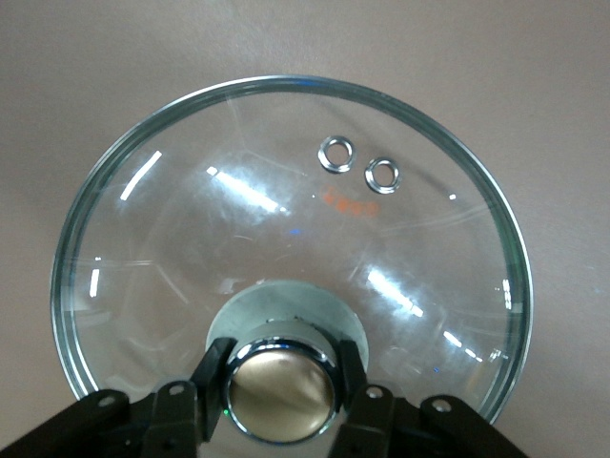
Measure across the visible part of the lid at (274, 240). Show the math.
Real span: about 22.2 cm
Edge pixels: (63, 229), (525, 255)
Span in the image = sqrt((525 - 63)^2 + (255 - 229)^2) = 463 px
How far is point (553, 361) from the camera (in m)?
0.268
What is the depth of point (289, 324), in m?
0.139
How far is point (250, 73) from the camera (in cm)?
24.7
